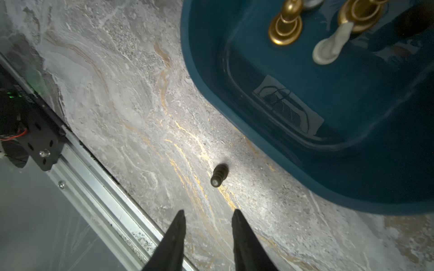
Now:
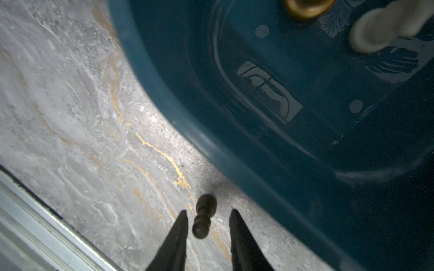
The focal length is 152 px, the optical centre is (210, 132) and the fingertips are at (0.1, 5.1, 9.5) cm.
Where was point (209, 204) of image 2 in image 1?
[223, 169]
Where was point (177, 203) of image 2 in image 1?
[200, 171]
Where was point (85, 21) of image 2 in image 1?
[149, 51]
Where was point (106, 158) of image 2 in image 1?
[153, 138]
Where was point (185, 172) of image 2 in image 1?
[206, 148]
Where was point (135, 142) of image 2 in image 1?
[174, 127]
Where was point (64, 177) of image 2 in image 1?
[124, 153]
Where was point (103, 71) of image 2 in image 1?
[157, 81]
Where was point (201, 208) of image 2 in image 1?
[217, 171]
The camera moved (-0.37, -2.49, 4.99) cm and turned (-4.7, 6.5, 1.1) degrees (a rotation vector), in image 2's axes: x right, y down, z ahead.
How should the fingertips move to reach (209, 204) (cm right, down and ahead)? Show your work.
Same point in image 1: (223, 169)
Lens distortion: small
Corrected for the turn = (223, 169) rotated by (4.7, -6.5, -1.1) degrees = (206, 156)
Parallax in y = 156 - 204 = -48 px
Pixels from centre = 156 - 132 = 24 px
Depth = (focal length × move down - pixels from centre × move ahead) / parallax = (152 × (-2.49) - 24 × 4.99) / (-48) = (-378.48 - 119.76) / (-48) = -498.24 / (-48) = 10.4 cm
Right of the camera ≈ 0.0 cm
Down from the camera ≈ 4.6 cm
Offset = (right, down, depth) - fingertips = (0.0, 4.6, 10.4) - (0.1, 5.1, 9.5) = (-0.1, -0.5, 0.9) cm
If I closed now, would that point be between the fingertips? maybe
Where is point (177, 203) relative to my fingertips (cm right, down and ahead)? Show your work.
Same point in image 1: (200, 171)
Lens distortion: small
Corrected for the turn = (200, 171) rotated by (4.7, -6.5, -1.1) degrees = (183, 159)
Parallax in y = 159 - 203 = -44 px
Pixels from centre = 159 - 132 = 27 px
Depth = (focal length × move down - pixels from centre × move ahead) / parallax = (152 × (-2.49) - 27 × 4.99) / (-44) = (-378.48 - 134.73) / (-44) = -513.21 / (-44) = 11.7 cm
Right of the camera ≈ -2.6 cm
Down from the camera ≈ 5.1 cm
Offset = (right, down, depth) - fingertips = (-2.6, 5.1, 11.7) - (0.1, 5.1, 9.5) = (-2.7, 0.0, 2.2) cm
If I closed now, would that point be between the fingertips? no
